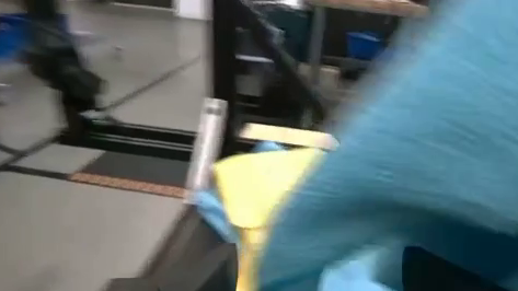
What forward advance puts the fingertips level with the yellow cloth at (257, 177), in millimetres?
322 millimetres
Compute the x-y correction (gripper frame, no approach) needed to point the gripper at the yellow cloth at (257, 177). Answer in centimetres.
5.1 centimetres left and 7.6 centimetres down
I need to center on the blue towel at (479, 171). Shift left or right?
right
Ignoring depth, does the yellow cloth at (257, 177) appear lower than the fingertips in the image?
no
